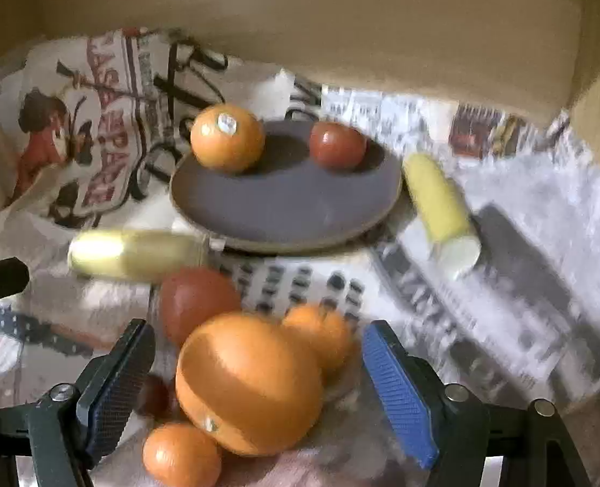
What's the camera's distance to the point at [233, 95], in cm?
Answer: 35.1
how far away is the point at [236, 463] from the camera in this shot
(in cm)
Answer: 13.0
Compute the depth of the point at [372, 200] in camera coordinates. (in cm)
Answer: 25.4
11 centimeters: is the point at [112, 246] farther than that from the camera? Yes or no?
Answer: yes
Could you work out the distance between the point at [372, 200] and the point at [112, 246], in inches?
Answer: 7.6
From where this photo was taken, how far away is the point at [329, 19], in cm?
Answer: 32.4
